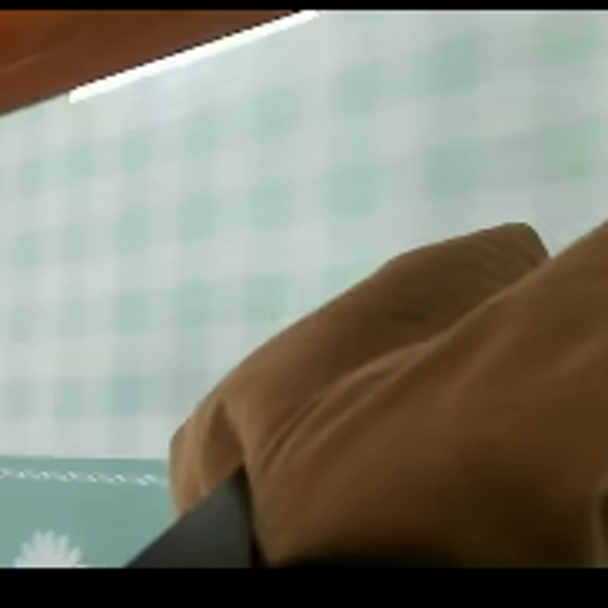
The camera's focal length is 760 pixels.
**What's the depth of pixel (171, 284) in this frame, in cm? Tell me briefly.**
The camera sees pixel (171, 284) at a depth of 69 cm.

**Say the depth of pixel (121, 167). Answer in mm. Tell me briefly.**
The distance from the camera to pixel (121, 167) is 733 mm.

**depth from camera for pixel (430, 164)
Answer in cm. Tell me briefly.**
From the viewpoint of this photo, pixel (430, 164) is 57 cm away.

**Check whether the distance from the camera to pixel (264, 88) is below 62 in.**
Yes

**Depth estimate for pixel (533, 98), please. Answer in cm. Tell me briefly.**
Looking through the camera, pixel (533, 98) is about 54 cm away.

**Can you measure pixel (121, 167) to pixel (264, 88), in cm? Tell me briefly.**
The estimated distance from pixel (264, 88) to pixel (121, 167) is 17 cm.

